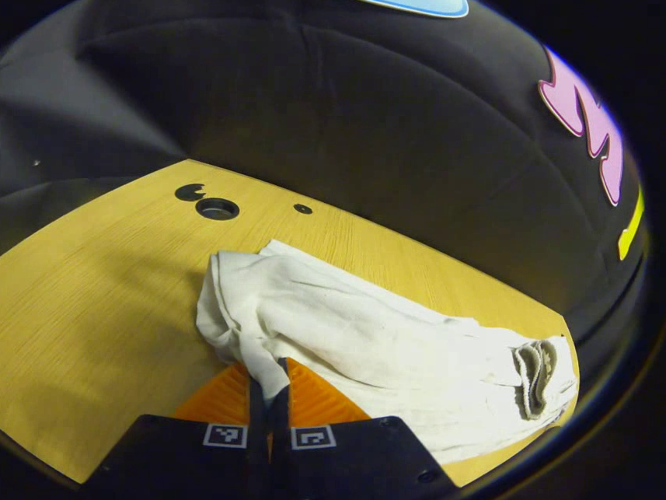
**How far back from the lens is the trousers at (383, 347)?**
approx. 181 millimetres

**At what distance from the camera does the table at (72, 316) appear?**
approx. 91 millimetres

**The point at (432, 192) — depth?**
approx. 341 millimetres

**Relative to the camera, is the point at (143, 297) farther off than the point at (120, 201)?**
no

